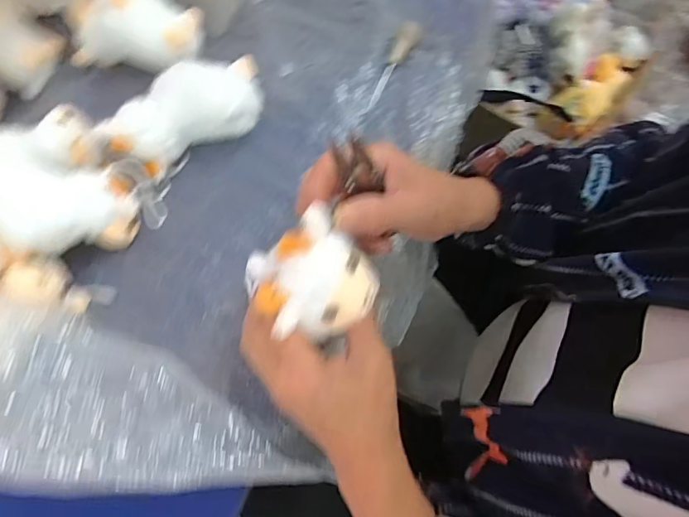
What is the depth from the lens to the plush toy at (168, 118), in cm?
40.7
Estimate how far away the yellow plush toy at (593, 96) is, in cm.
81.3
